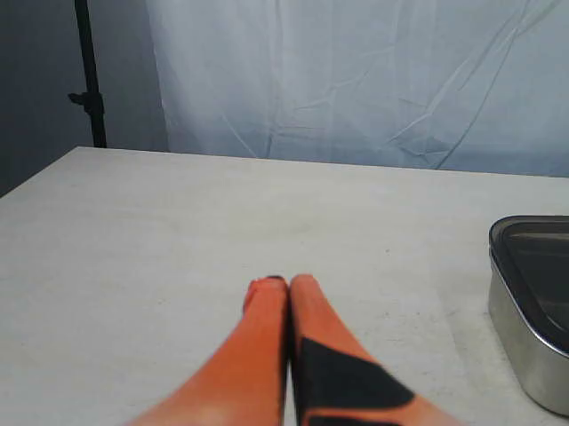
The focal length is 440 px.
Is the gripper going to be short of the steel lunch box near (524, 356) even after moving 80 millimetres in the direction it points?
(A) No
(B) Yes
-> (B) Yes
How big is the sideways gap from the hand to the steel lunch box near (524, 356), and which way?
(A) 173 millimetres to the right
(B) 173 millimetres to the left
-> (A) 173 millimetres to the right
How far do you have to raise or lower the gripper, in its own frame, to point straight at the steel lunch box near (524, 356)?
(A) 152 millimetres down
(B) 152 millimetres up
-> (A) 152 millimetres down
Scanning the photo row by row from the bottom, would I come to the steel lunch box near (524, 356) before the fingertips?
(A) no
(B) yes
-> (B) yes
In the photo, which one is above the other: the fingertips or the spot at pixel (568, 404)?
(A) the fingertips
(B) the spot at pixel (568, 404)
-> (A) the fingertips
